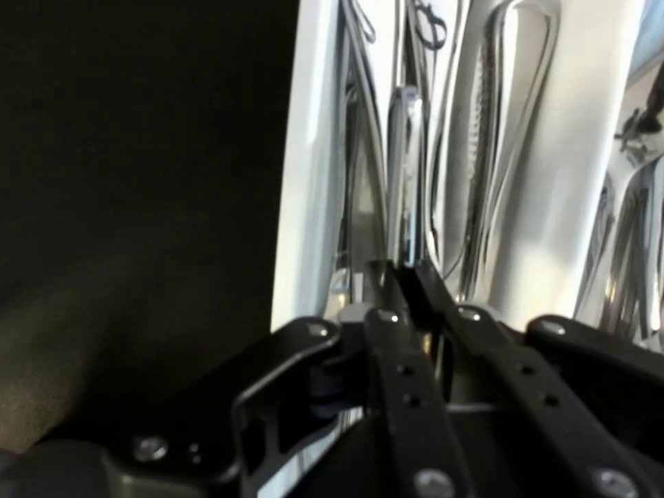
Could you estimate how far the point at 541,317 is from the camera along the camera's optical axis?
0.419 feet

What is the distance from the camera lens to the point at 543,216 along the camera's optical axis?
17.6 centimetres

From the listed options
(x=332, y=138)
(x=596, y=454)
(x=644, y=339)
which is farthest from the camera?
(x=644, y=339)

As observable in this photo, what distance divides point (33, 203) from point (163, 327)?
0.232 feet

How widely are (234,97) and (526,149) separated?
10.7 centimetres

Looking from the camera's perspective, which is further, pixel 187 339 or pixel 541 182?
pixel 187 339

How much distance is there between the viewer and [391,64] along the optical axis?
16.8 centimetres

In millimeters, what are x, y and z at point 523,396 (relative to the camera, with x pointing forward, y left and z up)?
(91, -34, -26)

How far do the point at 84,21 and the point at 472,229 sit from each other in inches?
6.32

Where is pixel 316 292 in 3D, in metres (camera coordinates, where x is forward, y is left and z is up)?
(0.182, 0.006, -0.016)

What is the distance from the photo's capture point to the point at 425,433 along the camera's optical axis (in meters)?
0.079

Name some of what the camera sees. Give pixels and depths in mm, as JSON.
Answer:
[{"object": "slim silver utensil", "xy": [407, 165], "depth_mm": 174}]

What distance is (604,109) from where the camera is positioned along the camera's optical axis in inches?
6.47

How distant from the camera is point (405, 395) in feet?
0.299

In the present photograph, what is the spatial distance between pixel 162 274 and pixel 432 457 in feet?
0.516

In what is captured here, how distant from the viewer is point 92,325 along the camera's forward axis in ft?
0.684

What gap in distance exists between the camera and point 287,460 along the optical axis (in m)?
0.111
